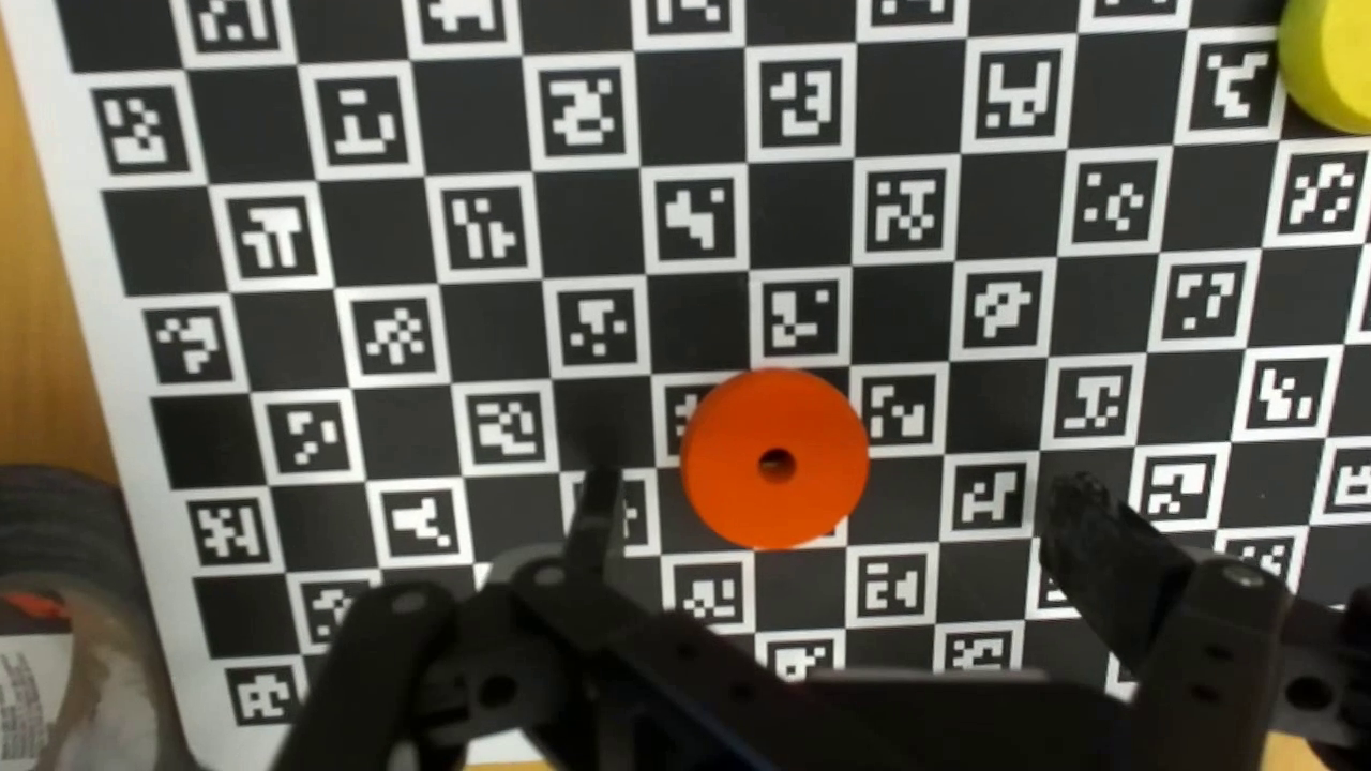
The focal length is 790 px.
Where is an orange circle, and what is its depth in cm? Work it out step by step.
Pixel: (773, 446)
Edges: (681, 459), (868, 459)
Apparent size = 868 - 681 = 187 px
Physical size ≈ 3.6 cm
Distance = focal length × physical size / apparent size = 790 × 3.6 / 187 = 15.2 cm
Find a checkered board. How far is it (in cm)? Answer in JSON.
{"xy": [454, 221], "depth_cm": 14.7}
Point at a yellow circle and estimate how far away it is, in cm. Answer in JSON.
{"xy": [1325, 30], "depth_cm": 13.2}
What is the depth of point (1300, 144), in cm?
14.6
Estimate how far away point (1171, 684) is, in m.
0.086
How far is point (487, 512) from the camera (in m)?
0.163
